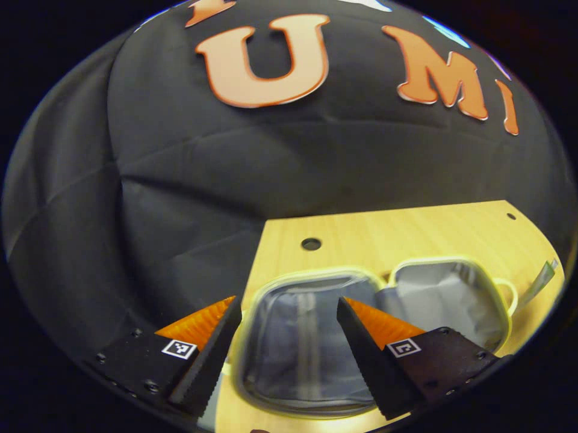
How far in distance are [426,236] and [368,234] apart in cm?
19.1

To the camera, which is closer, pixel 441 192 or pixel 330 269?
pixel 330 269

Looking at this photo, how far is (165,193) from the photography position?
48.1 centimetres

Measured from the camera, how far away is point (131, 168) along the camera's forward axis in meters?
0.42

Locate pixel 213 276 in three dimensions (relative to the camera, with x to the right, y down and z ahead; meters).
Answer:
(-0.252, 0.228, 0.578)

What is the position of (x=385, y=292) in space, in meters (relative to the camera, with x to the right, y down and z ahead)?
(0.167, 0.149, 0.280)

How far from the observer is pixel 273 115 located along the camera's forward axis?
0.38 meters

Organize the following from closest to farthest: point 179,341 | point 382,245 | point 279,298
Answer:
point 179,341 < point 279,298 < point 382,245

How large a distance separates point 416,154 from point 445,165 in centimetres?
14.7

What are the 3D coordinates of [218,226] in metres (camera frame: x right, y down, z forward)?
(-0.210, 0.033, 0.550)

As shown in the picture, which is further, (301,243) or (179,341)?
(301,243)

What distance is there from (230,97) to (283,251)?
452mm

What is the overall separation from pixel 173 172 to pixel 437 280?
730 mm

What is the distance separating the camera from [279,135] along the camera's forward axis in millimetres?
417

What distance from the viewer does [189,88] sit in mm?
313

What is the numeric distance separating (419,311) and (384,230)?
30.5 centimetres

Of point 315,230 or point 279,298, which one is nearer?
point 279,298

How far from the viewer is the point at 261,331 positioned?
0.26m

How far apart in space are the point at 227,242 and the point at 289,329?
14.87 inches

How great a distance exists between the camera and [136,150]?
0.39 metres

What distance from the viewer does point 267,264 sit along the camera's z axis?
0.45 m

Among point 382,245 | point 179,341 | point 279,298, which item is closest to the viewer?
point 179,341

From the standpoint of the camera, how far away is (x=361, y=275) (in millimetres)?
321
